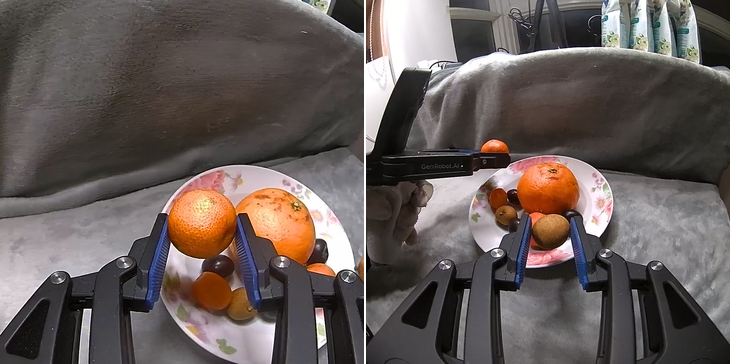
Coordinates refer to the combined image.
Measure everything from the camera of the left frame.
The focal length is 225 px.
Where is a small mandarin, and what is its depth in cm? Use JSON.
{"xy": [202, 223], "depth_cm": 9.7}
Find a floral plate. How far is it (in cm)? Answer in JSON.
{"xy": [284, 177], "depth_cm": 22.1}
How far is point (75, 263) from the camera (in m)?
0.14
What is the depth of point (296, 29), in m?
0.16
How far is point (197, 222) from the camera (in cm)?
9.7
